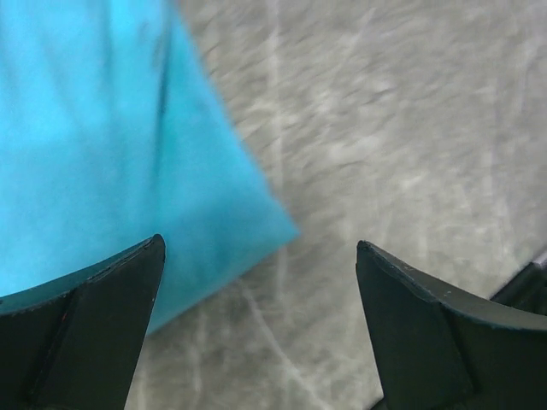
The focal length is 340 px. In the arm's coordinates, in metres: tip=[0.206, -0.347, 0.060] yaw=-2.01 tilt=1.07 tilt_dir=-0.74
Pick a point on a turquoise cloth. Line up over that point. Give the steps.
Turquoise cloth: at (122, 151)
Spot straight below the gripper: (234, 246)
Offset right in the picture ≈ -0.056 m
Offset up in the picture ≈ 0.046 m
Picture right, in the arm's axes = (cos(yaw), sin(yaw)) = (cos(-2.01), sin(-2.01)) = (-0.425, -0.905)
Picture up, in the arm's axes = (-sin(yaw), cos(yaw)) = (0.905, -0.425)
Move = offset right · picture right + offset up · picture up = -0.056 · (-0.425, -0.905) + 0.046 · (0.905, -0.425) = (0.065, 0.031) m
New position = tip + move = (0.206, -0.347) + (0.065, 0.031) = (0.271, -0.316) m
Length of the move = √(0.065² + 0.031²) = 0.072 m
Lined up before moving (within 0.02 m)? 0.072 ≥ 0.02, so no
